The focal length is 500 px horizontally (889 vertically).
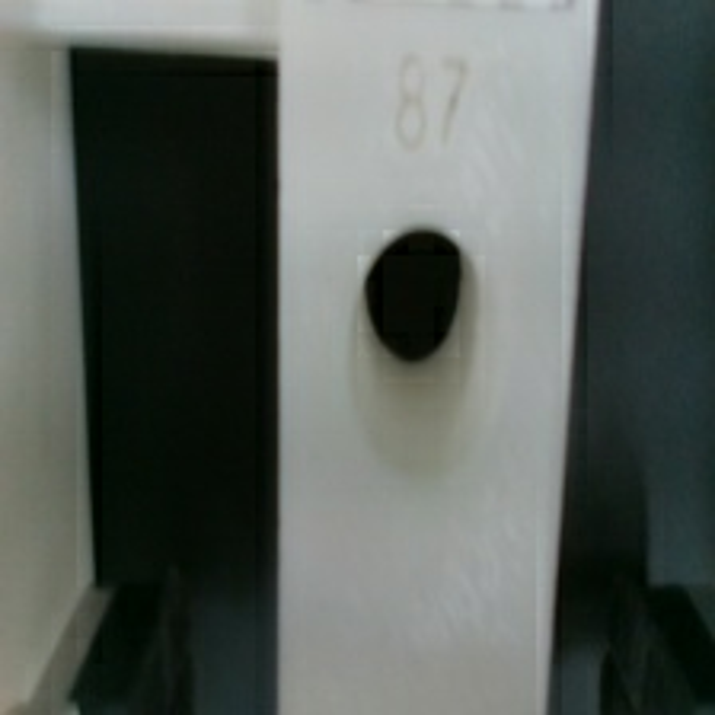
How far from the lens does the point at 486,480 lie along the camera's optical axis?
0.057m

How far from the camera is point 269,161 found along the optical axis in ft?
0.264

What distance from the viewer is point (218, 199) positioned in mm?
82

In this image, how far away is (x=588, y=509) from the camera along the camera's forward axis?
0.086m

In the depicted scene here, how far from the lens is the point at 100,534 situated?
0.085m

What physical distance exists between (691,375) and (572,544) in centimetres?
2.4

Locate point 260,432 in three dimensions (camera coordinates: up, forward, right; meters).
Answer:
(-0.008, 0.086, -0.018)

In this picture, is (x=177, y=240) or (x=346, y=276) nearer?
(x=346, y=276)

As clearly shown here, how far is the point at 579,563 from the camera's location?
87mm

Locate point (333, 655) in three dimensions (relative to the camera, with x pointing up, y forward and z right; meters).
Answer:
(-0.021, 0.061, -0.004)

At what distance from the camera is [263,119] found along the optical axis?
0.261 feet

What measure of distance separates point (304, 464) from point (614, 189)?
0.179 ft

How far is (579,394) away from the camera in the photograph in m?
0.083

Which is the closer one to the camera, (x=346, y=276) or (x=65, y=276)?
(x=346, y=276)

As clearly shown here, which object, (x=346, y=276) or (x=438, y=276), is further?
(x=438, y=276)

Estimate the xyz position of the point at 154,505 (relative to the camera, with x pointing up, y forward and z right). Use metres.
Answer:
(-0.015, 0.089, -0.037)

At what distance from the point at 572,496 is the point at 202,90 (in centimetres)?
7.1

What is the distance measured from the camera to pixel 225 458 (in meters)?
0.088

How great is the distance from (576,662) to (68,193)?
0.094 m

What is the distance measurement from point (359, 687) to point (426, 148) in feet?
0.119
